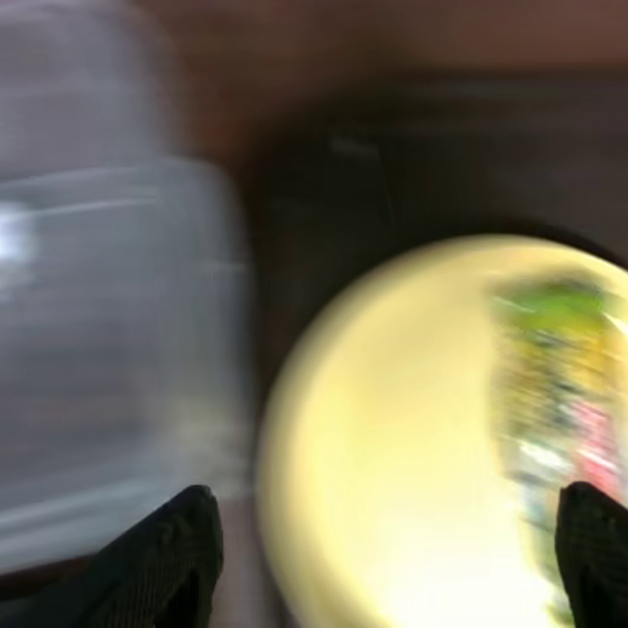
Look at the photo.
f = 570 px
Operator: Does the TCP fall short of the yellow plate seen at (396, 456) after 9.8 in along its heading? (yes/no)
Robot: no
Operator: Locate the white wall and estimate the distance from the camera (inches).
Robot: There isn't a white wall in this view.
